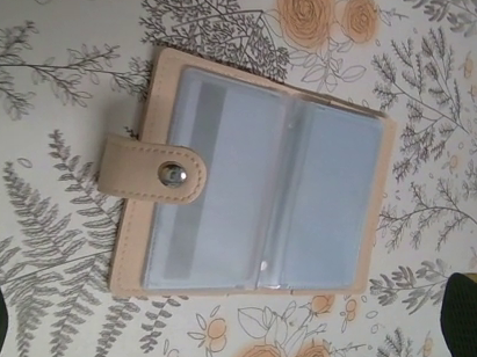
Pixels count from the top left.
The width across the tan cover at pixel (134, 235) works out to 103 millimeters.
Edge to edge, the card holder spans 102 millimeters.
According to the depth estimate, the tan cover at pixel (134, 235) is 186 millimeters from the camera.
